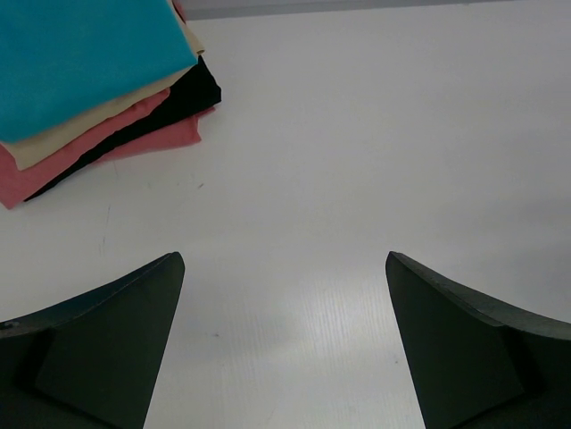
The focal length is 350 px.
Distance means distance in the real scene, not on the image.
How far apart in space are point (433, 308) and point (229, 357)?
1.114 feet

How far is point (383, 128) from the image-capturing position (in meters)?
0.48

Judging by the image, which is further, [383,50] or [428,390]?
[383,50]

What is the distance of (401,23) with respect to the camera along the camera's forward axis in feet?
1.75

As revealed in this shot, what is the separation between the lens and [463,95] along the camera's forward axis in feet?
1.67

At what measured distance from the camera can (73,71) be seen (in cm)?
32.9

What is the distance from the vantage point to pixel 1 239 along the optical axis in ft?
1.34

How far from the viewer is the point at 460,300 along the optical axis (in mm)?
92

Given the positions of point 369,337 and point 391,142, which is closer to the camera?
point 369,337

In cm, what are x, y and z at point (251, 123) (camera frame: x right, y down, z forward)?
(-4.9, -12.9, 46.9)

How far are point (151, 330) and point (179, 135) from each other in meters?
0.36

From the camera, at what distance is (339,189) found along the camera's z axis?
45.6 cm

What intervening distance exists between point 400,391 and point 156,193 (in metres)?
0.38

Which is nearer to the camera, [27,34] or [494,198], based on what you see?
[27,34]

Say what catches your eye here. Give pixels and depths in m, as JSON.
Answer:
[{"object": "tan-beige t-shirt", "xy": [78, 126], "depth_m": 0.352}, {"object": "teal t-shirt", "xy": [80, 54], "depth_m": 0.330}, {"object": "coral-pink t-shirt", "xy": [147, 143], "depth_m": 0.425}]

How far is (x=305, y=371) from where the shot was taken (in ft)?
1.31

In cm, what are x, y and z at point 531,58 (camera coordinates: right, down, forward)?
(37.9, -25.0, 53.7)

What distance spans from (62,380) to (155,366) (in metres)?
0.05
